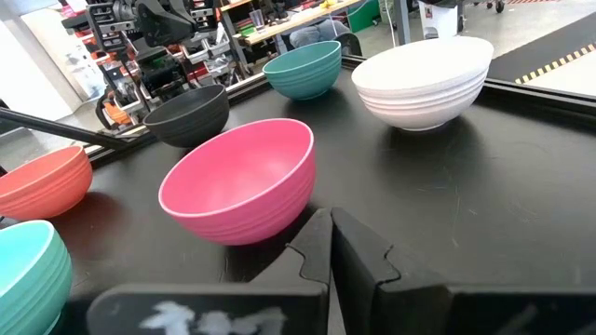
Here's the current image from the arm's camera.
Q: Range to the surface at (6, 302)?
A: The z-distance from the camera to the surface at (6, 302) is 212mm.
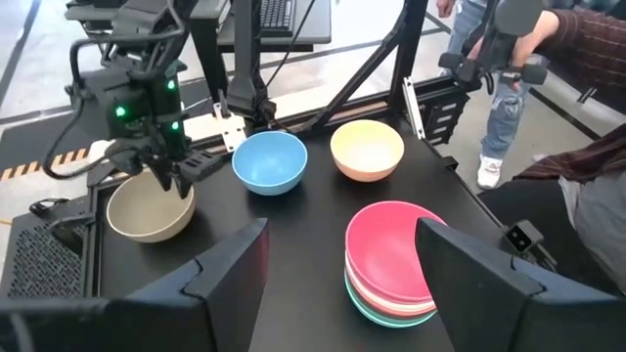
Q: Range to the surface at (389, 151)?
A: The z-distance from the camera to the surface at (389, 151) is 656mm.
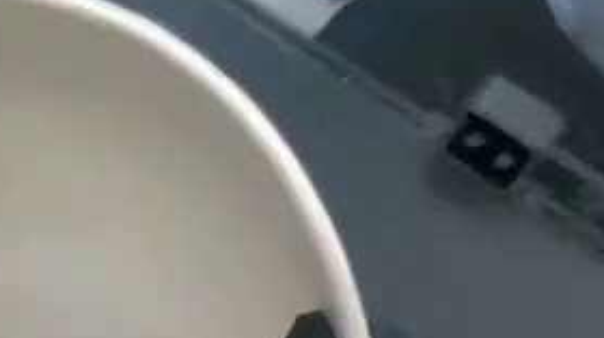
Q: Range to the surface at (464, 240)?
A: The z-distance from the camera to the surface at (464, 240) is 357mm.
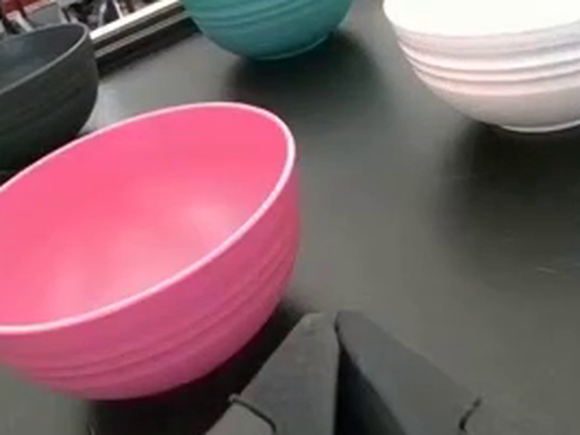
Q: Range to the surface at (557, 29)?
A: The z-distance from the camera to the surface at (557, 29) is 288mm.
